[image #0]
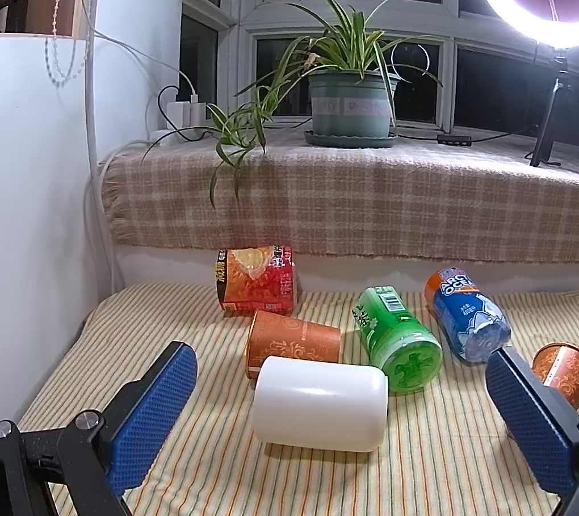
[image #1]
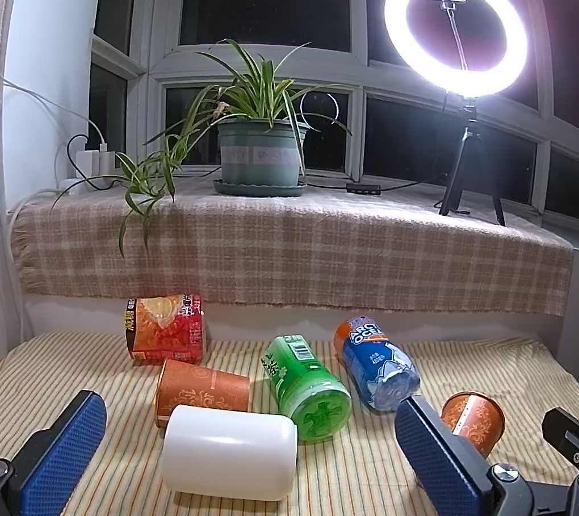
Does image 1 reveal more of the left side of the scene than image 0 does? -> no
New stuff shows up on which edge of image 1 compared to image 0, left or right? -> right
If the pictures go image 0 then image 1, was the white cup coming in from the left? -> no
